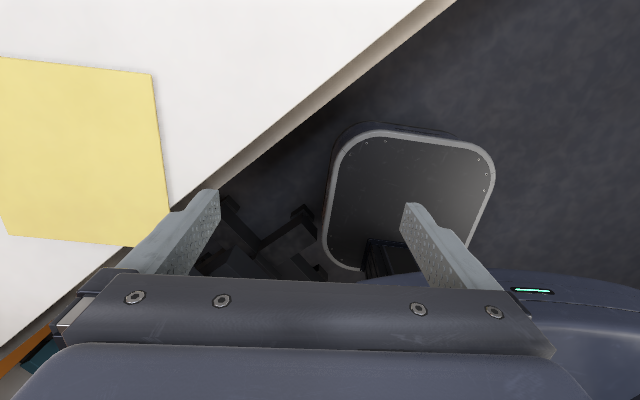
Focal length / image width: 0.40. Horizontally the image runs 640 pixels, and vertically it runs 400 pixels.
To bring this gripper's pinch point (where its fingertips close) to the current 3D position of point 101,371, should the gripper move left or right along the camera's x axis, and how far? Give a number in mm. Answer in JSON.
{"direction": "left", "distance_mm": 36}

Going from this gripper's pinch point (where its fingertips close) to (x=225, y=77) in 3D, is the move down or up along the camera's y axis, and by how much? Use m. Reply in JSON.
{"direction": "up", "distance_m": 0.110}

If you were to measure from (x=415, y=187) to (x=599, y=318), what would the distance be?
22.09 inches

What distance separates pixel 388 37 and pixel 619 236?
1.52 metres

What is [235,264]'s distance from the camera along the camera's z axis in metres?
0.56

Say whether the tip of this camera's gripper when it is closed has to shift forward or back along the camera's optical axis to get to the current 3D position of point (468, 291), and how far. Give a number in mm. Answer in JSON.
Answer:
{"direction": "back", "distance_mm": 86}

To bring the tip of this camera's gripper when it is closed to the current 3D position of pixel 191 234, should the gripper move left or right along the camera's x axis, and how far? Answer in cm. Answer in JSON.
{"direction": "left", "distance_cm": 5.3}

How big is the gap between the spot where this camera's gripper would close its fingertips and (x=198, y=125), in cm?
15.3

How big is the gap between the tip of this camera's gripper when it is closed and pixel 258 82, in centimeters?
13.4

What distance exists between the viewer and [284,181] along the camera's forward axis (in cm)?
105.6

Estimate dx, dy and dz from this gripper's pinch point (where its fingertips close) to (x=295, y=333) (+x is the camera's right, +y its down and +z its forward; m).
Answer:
(-0.001, 0.024, -0.103)

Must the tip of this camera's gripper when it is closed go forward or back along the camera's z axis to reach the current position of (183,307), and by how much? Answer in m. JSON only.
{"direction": "back", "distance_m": 0.099}

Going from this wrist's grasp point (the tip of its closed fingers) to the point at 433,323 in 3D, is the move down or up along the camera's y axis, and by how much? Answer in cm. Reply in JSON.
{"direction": "down", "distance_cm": 2.4}

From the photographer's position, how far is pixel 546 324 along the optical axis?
0.24 metres

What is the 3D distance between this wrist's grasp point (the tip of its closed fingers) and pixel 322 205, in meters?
0.84

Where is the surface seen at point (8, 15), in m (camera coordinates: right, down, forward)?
(-0.245, -0.145, 0.212)

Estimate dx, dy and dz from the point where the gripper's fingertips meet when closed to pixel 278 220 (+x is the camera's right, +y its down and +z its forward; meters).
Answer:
(-0.170, 0.080, 0.964)

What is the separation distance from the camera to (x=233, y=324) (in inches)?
2.42

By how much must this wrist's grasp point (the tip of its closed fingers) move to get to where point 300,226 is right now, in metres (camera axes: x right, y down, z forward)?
(-0.067, 0.090, 0.813)

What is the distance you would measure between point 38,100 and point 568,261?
1.69 meters
